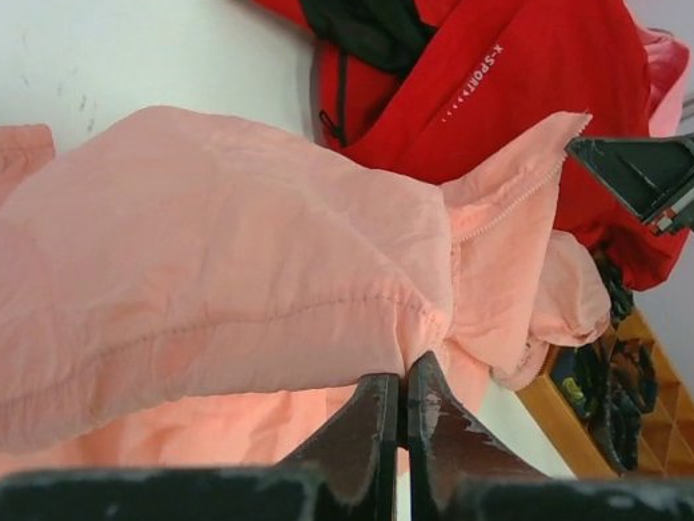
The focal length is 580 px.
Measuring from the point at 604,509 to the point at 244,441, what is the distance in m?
0.36

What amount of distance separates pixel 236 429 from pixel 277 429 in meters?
0.03

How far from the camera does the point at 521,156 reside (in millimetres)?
437

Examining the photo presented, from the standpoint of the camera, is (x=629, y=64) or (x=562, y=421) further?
(x=562, y=421)

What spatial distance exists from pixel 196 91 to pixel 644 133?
17.15 inches

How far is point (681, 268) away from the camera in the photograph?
2.869ft

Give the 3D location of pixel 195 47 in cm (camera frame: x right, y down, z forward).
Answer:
(-12.1, -17.2, 48.8)

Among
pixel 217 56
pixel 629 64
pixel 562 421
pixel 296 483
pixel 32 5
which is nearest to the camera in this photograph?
pixel 296 483

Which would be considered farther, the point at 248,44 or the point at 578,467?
the point at 578,467

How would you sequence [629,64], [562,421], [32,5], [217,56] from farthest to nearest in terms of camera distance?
[562,421]
[629,64]
[217,56]
[32,5]

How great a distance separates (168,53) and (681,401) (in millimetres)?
805

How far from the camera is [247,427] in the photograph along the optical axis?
369mm

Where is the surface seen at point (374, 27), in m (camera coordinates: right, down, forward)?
(0.026, -0.210, 0.527)

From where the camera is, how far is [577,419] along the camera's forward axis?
58.9cm

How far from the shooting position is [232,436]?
361 mm

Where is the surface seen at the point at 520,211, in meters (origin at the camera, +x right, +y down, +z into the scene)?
(0.136, -0.039, 0.443)

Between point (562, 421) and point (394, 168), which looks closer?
point (394, 168)

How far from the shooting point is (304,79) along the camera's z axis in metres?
0.56

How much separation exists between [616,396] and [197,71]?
1.832ft

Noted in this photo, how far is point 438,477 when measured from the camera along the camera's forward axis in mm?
67

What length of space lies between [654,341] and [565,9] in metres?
0.48

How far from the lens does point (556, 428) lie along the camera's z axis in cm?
61.1

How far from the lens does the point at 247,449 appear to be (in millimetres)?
367
